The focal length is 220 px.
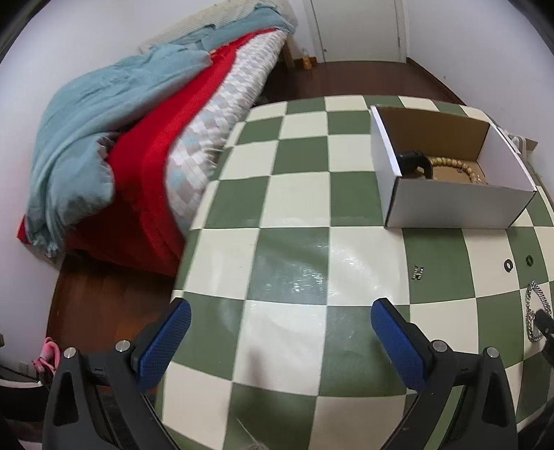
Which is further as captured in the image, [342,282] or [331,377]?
[342,282]

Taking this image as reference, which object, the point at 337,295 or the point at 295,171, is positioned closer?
the point at 337,295

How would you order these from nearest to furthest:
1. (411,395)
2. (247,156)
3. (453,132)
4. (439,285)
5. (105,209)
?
(411,395), (439,285), (453,132), (247,156), (105,209)

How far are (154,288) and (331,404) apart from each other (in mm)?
832

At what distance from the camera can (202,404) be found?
0.142 meters

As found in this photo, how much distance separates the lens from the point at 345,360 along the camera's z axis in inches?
5.64

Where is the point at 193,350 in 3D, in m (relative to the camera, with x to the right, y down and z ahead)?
(-0.080, 0.119, 0.174)

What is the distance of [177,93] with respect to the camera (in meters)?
0.514

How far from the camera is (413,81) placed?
1.217 metres

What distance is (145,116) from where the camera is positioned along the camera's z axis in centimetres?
45.5

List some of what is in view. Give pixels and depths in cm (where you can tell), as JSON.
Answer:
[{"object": "beaded bracelet", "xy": [458, 165]}, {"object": "chain", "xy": [535, 310]}, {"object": "white cardboard box", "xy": [453, 203], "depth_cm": 14.6}]

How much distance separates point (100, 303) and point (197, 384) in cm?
104.6

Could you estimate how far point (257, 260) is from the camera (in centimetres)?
21.3

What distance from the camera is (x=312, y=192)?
9.57 inches

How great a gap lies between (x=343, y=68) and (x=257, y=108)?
5.639ft

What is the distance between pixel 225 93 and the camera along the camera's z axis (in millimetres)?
485

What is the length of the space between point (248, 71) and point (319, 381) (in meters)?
0.792

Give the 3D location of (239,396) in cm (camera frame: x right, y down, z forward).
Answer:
(-3.3, 14.5, 14.3)
